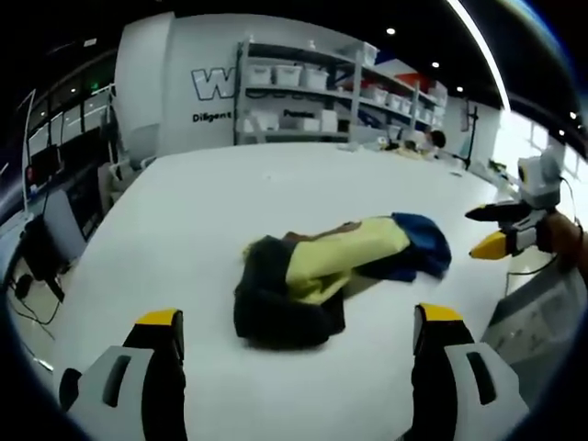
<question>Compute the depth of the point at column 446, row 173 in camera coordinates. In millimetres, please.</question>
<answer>Somewhere near 974 mm.</answer>
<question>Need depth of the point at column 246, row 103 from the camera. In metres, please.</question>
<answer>Maybe 2.235 m.</answer>
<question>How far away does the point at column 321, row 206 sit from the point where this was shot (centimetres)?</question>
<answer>Close to 41.8 cm.</answer>
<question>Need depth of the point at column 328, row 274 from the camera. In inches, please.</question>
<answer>Approximately 7.9 in.</answer>
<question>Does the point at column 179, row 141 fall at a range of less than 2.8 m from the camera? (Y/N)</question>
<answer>Y</answer>
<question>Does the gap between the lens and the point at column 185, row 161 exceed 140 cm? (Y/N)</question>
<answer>N</answer>
